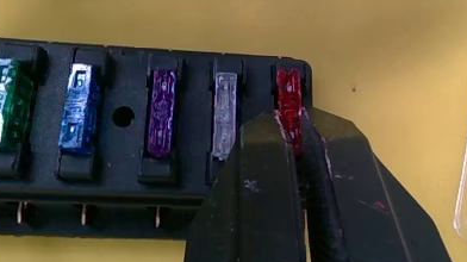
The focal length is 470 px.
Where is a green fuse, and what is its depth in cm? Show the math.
Pixel: (4, 130)
Edges: (0, 149), (19, 61)
Size in pixels = √((19 − 0)² + (149 − 61)²) = 90 px
Real size ≈ 2.0 cm
Distance = focal length × real size / size in pixels = 470 × 2.0 / 90 = 10.4 cm
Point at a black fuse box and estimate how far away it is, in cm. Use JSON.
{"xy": [32, 187], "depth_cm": 10.3}
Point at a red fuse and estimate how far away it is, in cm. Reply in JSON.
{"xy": [287, 79], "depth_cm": 11.2}
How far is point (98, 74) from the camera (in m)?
0.108
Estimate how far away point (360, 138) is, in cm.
8.1
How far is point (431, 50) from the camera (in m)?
0.155
